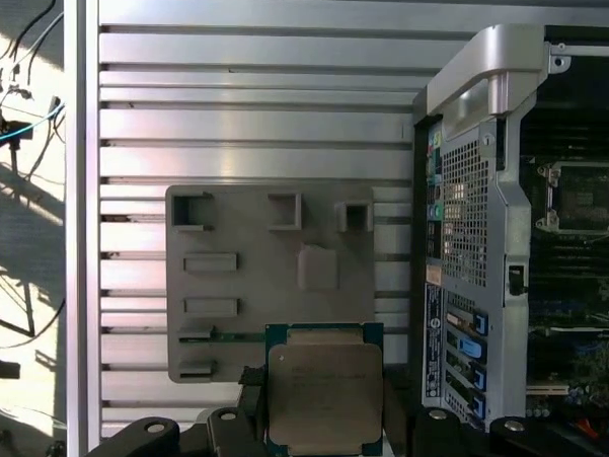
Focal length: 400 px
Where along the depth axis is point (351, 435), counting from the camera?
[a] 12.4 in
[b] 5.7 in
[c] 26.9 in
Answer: [b] 5.7 in
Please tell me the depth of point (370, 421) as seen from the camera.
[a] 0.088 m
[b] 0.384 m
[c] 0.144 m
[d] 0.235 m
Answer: [c] 0.144 m
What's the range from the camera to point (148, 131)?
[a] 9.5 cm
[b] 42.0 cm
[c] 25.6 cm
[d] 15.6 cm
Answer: [b] 42.0 cm
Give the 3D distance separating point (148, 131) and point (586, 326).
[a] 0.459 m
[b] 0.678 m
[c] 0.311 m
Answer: [a] 0.459 m
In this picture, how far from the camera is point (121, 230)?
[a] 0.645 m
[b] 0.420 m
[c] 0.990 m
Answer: [b] 0.420 m
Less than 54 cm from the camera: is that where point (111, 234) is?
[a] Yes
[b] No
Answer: [a] Yes
